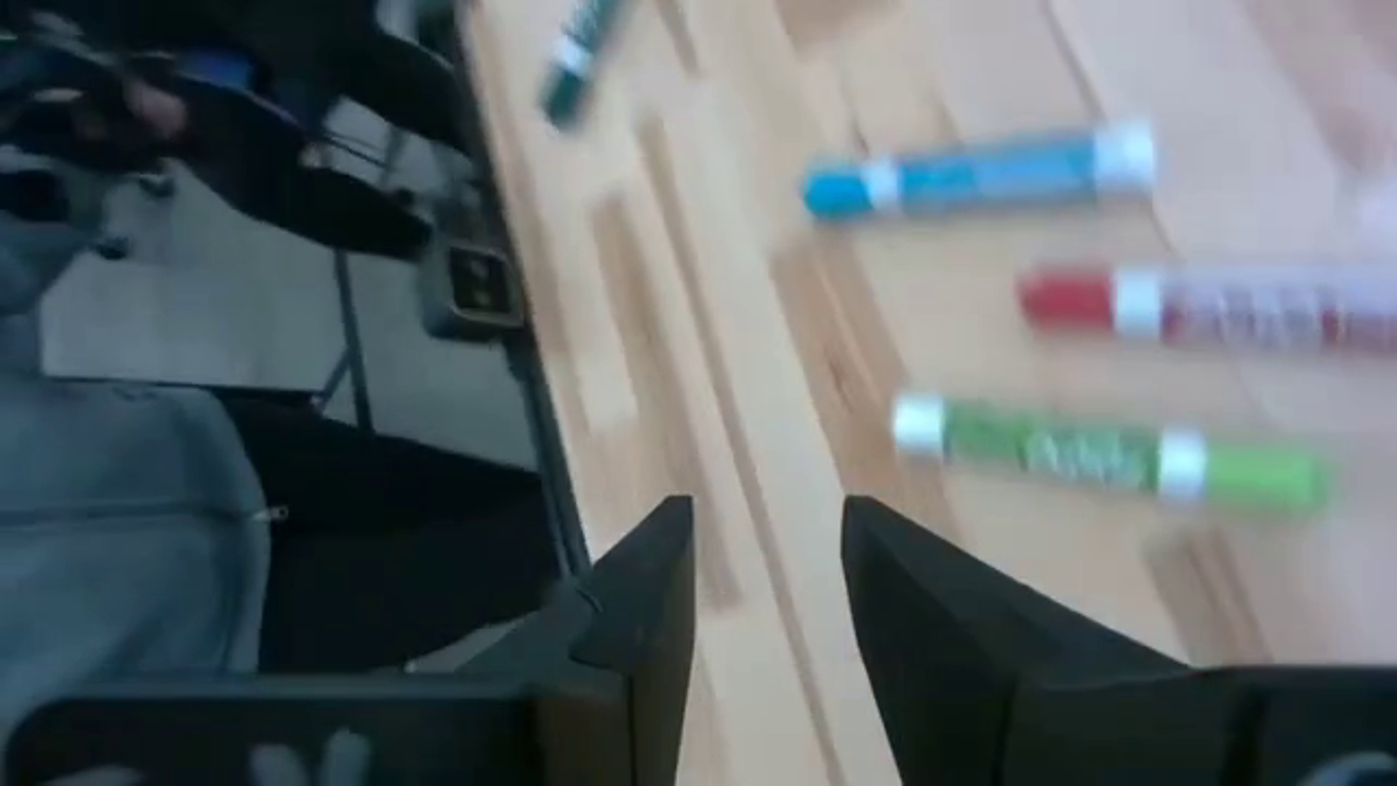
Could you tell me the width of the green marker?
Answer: 20 mm
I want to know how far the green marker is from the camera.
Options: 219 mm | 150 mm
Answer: 219 mm
